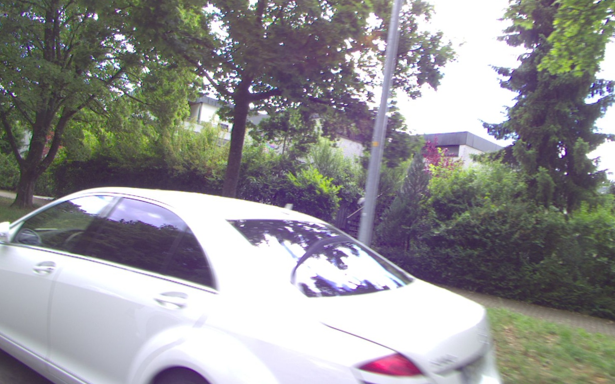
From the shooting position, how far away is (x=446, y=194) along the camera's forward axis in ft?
36.3

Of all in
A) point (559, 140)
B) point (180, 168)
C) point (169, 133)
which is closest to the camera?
point (559, 140)

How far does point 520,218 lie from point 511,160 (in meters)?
3.28

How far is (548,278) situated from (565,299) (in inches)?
21.8

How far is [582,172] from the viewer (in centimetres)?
1037

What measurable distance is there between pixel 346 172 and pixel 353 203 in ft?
3.97

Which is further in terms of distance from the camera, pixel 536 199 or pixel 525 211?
pixel 536 199

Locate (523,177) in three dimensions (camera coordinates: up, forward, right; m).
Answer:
(0.37, 10.51, 5.75)

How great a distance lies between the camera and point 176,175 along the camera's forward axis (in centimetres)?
1555

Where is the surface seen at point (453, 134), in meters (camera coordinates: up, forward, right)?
(2.45, 17.54, 6.38)

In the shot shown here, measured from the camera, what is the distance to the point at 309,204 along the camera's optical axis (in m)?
12.5

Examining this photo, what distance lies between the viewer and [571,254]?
9.96 m

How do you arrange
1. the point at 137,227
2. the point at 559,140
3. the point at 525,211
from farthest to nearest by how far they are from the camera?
1. the point at 559,140
2. the point at 525,211
3. the point at 137,227

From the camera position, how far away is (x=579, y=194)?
10.3 meters

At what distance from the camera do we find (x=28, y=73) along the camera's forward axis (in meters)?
9.73

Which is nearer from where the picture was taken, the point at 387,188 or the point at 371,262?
the point at 371,262

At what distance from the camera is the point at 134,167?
17.4 metres

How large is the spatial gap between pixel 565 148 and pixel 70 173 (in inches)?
856

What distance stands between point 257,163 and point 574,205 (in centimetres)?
949

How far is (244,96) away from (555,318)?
23.8ft

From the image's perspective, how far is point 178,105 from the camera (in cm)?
1424

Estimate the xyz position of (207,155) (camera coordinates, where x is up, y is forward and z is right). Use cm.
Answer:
(126, 1536, -364)
